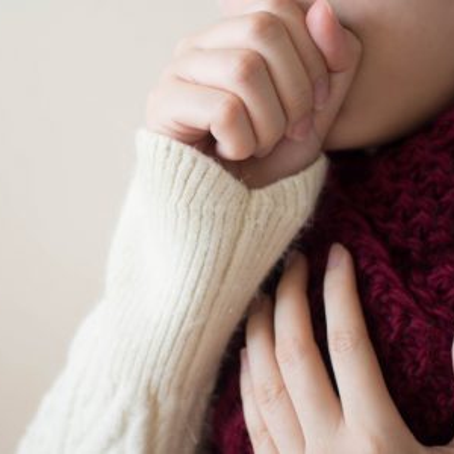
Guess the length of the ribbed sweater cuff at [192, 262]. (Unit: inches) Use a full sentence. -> End to end, the ribbed sweater cuff at [192, 262] spans about 3.9 inches.
